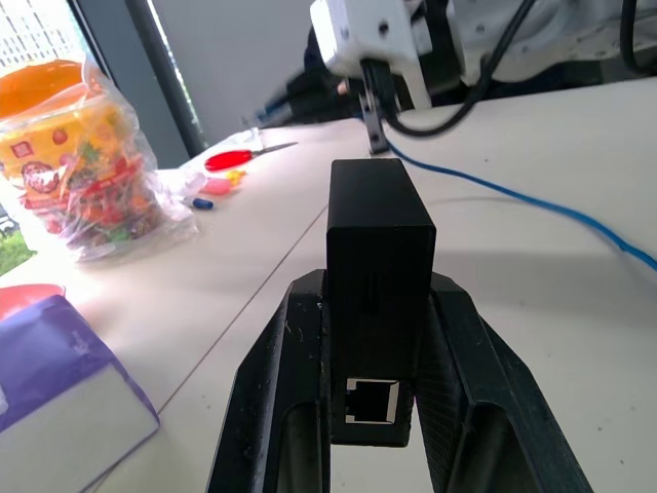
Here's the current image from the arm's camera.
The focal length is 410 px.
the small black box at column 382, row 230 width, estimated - 2 centimeters
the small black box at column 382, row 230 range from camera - 7 centimeters
